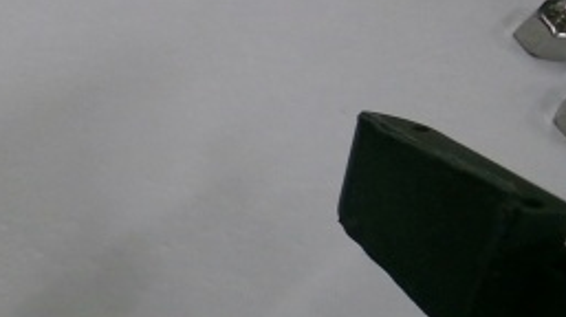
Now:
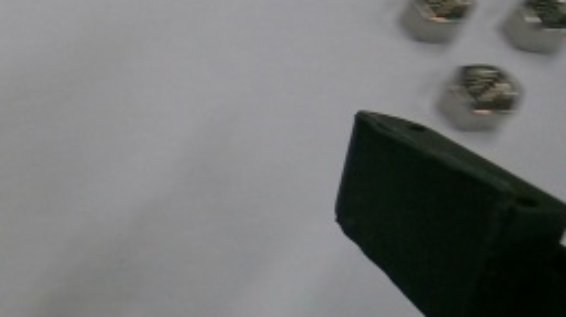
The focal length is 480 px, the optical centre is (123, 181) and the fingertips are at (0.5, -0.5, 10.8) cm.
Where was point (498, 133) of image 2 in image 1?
out of view
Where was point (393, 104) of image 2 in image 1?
[496, 119]
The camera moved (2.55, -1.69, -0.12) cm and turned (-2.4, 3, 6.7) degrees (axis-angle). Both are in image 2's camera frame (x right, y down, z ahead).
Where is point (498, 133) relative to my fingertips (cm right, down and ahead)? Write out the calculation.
Match in image 1: out of view, so can't triangulate
Depth ≈ 17.1 cm
Right of the camera = (x - centre x) × depth / focal length = (498 - 123) × 17.1 / 480 = 13.4 cm
Down from the camera = (y - centre y) × depth / focal length = (133 - 181) × 17.1 / 480 = -1.7 cm
From the fingertips = (right, down, depth) - fingertips = (13.4, -1.7, 17.1) - (0.5, -0.5, 10.8) = (12.9, -1.2, 6.3) cm
Would the fingertips close on that exact spot? no
